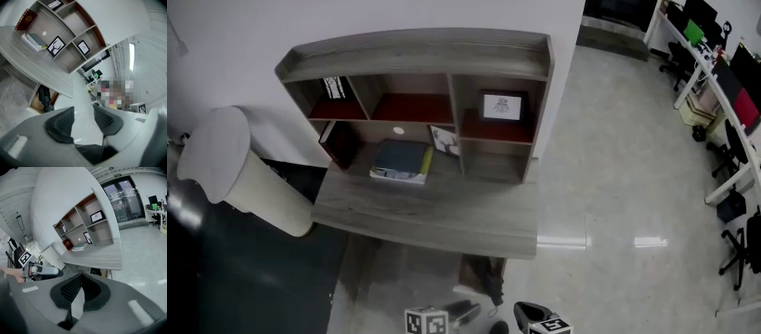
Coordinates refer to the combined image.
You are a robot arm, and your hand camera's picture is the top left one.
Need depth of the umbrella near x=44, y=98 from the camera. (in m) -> Around 0.287 m.
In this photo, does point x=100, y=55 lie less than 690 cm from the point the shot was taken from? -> Yes.
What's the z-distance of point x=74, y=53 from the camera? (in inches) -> Around 22.5 in.
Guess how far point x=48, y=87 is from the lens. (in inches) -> Around 11.3 in.
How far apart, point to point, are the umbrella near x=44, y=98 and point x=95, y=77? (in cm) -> Around 327.1 cm.
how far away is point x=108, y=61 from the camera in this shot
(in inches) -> Around 146.1 in.
